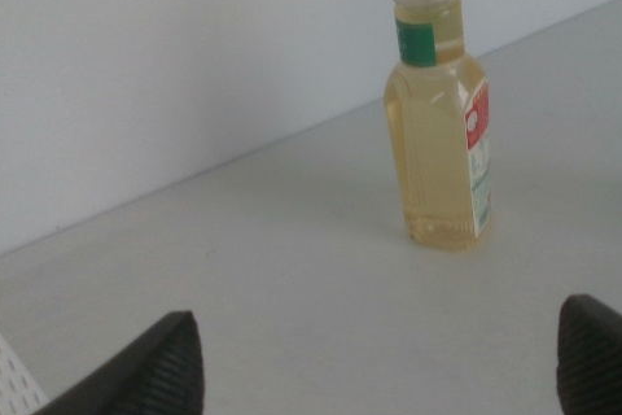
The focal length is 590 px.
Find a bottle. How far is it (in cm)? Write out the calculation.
Pixel: (437, 83)
Opposite edges: (385, 107), (487, 104)
Size in pixels = sqrt((487 - 385)^2 + (107 - 104)^2) = 102 px
True size: about 6.6 cm
Depth = focal length * true size / size in pixels = 590 * 6.6 / 102 = 38.2 cm
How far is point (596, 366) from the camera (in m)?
0.101
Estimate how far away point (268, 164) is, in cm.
57.3
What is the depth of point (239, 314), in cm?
42.8
